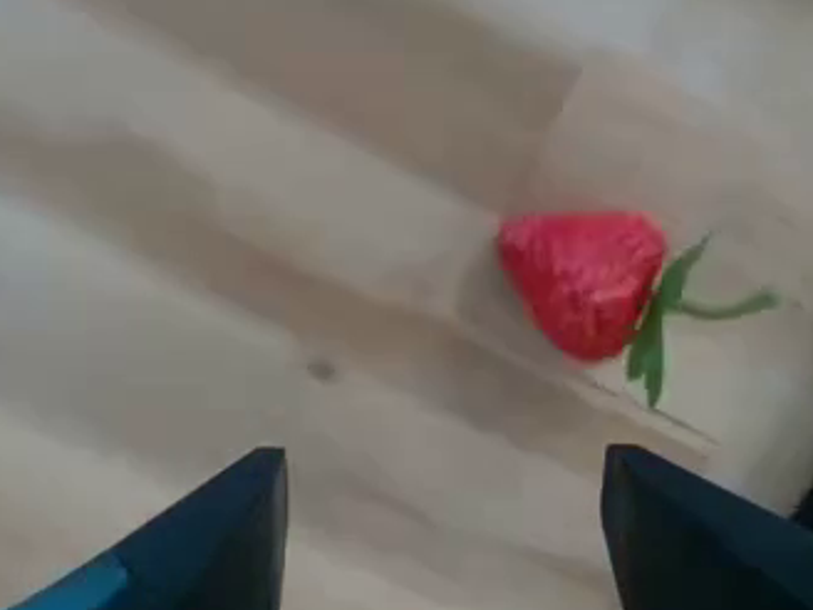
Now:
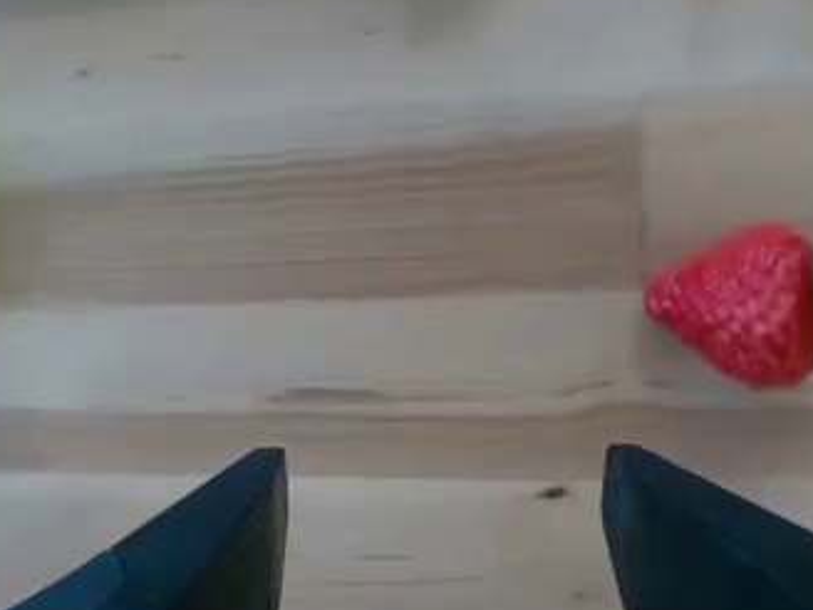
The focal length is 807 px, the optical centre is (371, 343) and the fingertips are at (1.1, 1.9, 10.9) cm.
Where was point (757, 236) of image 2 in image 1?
[630, 218]
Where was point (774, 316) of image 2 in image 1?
[616, 291]
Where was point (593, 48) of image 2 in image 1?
out of view
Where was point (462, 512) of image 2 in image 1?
[234, 345]
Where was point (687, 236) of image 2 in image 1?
[564, 192]
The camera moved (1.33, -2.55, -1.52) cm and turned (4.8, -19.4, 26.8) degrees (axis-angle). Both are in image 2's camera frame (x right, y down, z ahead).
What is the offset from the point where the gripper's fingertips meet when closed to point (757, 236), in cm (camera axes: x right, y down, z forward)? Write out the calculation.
Match in image 1: (630, 218)
Lens distortion: small
Without the rotation = (630, 218) rotated by (-4.8, 19.4, -26.8) degrees = (874, 81)
Shift in y = 81 − 236 = -155 px
Pixels from centre = 81 − 343 = -262 px
Depth = (focal length × move down − pixels from centre × move ahead) / shift = (807 × (-2.55) − (-262) × (-1.52)) / (-155) = (-2057.85 − 398.24) / (-155) = -2456.09 / (-155) = 15.8 cm
Right of the camera = (x − centre x) × depth / focal length = (757 − 371) × 15.8 / 807 = 7.6 cm
Down from the camera = (y − centre y) × depth / focal length = (236 − 343) × 15.8 / 807 = -2.1 cm
From the fingertips = (right, down, depth) − fingertips = (7.6, -2.1, 15.8) − (1.1, 1.9, 10.9) = (6.5, -4.0, 4.9) cm
Is that point where the fingertips would close? no
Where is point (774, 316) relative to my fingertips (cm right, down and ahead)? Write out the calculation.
Match in image 1: (616, 291)
Lens distortion: small
Without the rotation = (616, 291) rotated by (-4.8, 19.4, -26.8) degrees = (902, 161)
Shift in y = 161 − 316 = -155 px
Pixels from centre = 161 − 343 = -182 px
Depth = (focal length × move down − pixels from centre × move ahead) / shift = (807 × (-2.55) − (-182) × (-1.52)) / (-155) = (-2057.85 − 276.64) / (-155) = -2334.49 / (-155) = 15.1 cm
Right of the camera = (x − centre x) × depth / focal length = (774 − 371) × 15.1 / 807 = 7.5 cm
Down from the camera = (y − centre y) × depth / focal length = (316 − 343) × 15.1 / 807 = -0.5 cm
From the fingertips = (right, down, depth) − fingertips = (7.5, -0.5, 15.1) − (1.1, 1.9, 10.9) = (6.4, -2.4, 4.2) cm
Is that point where the fingertips would close? no
